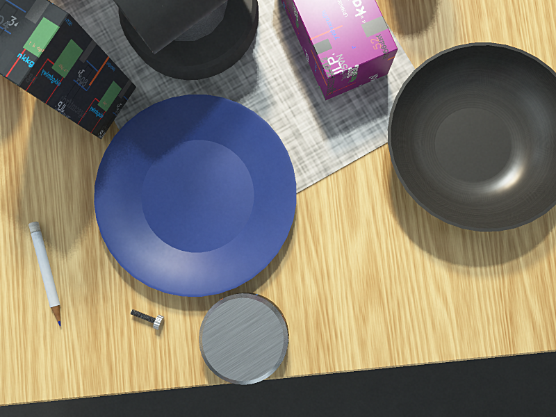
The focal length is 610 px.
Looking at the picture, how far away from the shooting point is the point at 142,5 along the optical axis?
48.7 centimetres

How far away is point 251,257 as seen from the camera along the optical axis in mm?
596

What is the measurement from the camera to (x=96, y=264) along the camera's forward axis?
61.9 centimetres

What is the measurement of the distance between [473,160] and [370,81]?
131mm

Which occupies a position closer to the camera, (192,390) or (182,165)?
(182,165)

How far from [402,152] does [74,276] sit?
1.157ft

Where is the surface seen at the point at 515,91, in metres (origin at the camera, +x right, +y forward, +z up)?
(0.235, 0.600, 0.116)

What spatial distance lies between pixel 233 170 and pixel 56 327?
0.24 m

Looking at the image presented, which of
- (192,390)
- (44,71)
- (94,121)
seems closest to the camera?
(44,71)

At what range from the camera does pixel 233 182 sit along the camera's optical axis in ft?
2.02

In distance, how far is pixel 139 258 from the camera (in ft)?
1.97

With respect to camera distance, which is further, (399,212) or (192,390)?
(192,390)

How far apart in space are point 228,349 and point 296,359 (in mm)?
74

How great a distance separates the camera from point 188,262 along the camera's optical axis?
0.60m

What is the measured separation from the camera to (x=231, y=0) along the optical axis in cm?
60.3

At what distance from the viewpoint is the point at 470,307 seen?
59.7cm

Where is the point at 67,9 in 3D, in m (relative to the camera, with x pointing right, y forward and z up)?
(-0.225, 0.648, 0.213)
